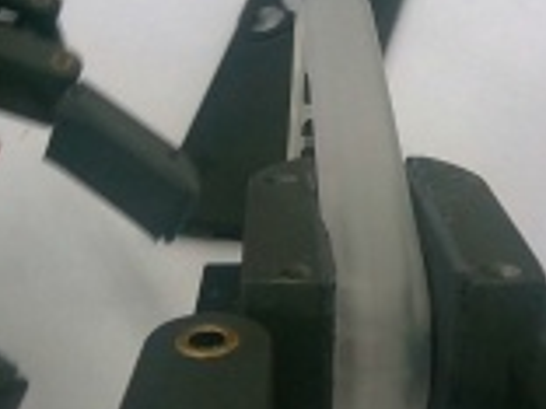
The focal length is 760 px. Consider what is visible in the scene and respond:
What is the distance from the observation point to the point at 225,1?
1.318ft

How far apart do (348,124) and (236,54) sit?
0.261 m

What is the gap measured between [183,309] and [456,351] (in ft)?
0.760

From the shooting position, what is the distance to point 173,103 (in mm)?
372

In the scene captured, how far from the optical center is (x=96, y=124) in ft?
0.594

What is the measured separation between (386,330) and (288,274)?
13mm

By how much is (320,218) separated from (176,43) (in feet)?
1.056

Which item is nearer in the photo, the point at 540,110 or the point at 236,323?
the point at 236,323

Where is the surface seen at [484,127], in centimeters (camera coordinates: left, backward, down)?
(-8.4, -29.8, -3.0)

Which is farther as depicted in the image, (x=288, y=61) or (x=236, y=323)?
(x=288, y=61)

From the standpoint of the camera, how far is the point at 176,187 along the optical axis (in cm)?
18.4

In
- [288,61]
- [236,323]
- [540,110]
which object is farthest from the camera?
[288,61]

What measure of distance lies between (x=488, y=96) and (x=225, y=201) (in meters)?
0.114

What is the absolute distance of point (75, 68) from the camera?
183mm

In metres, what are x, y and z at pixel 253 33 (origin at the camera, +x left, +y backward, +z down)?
(0.008, -0.362, -0.080)

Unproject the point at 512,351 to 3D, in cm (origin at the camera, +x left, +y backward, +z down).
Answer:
(-2.5, -7.6, 1.5)

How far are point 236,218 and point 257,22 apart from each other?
0.112 meters

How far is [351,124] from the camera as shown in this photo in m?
0.107

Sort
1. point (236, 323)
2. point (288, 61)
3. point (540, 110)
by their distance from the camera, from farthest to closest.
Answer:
point (288, 61) > point (540, 110) > point (236, 323)

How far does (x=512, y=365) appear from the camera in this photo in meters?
0.076

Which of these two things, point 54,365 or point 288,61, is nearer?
point 54,365

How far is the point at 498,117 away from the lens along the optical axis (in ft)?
0.977

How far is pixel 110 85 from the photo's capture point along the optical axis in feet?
1.305
